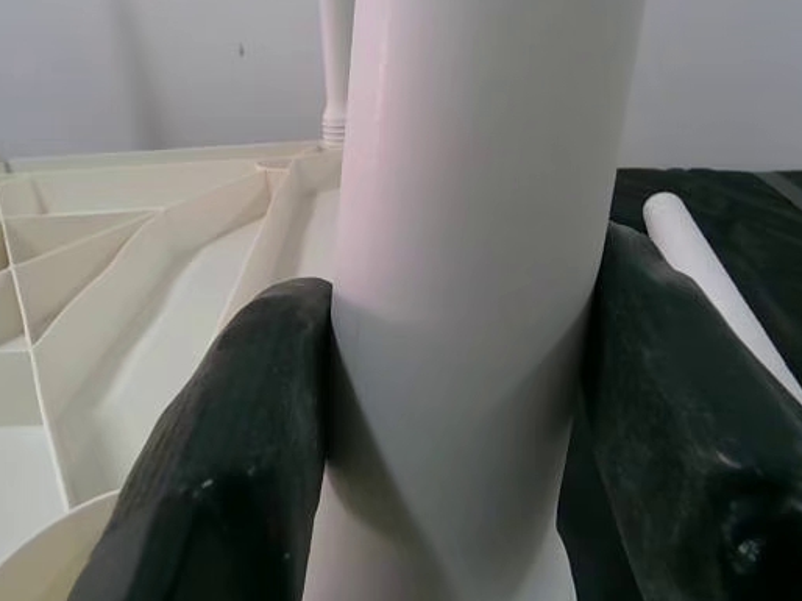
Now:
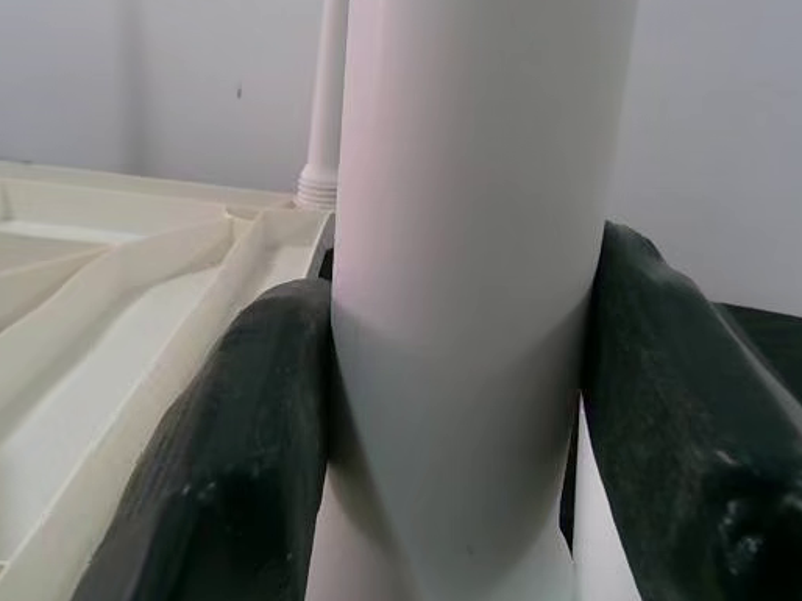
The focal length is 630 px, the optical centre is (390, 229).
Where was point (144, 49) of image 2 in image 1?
[139, 25]
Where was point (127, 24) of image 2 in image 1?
[117, 2]
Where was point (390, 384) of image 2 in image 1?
moved
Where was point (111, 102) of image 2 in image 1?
[117, 85]
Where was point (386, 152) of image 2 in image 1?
moved
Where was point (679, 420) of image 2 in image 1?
on the gripper
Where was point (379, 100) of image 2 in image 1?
moved
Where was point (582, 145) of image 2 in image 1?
moved
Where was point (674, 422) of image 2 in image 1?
on the gripper
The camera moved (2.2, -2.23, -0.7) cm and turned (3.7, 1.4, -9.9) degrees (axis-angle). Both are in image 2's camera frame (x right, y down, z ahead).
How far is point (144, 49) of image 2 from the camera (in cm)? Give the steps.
Same point in image 1: (139, 25)
Lens distortion: small
Without the rotation = (139, 25) rotated by (-3.7, -1.4, 9.9) degrees = (162, 27)
Disparity in y = 27 − 49 = -22 px
Pixels from centre = 27 − 229 = -202 px
Depth = (focal length × move down − pixels from centre × move ahead) ÷ disparity = (630 × (-2.23) − (-202) × (-0.7)) ÷ (-22) = (-1404.9 − 141.4) ÷ (-22) = -1546.3 ÷ (-22) = 70.3 cm
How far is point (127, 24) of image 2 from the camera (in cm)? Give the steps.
Same point in image 1: (117, 2)
Lens distortion: small
Without the rotation = (117, 2) rotated by (-3.7, -1.4, 9.9) degrees = (144, 1)
Disparity in y = 1 − 24 = -23 px
Pixels from centre = 1 − 229 = -228 px
Depth = (focal length × move down − pixels from centre × move ahead) ÷ disparity = (630 × (-2.23) − (-228) × (-0.7)) ÷ (-23) = (-1404.9 − 159.6) ÷ (-23) = -1564.5 ÷ (-23) = 68.0 cm
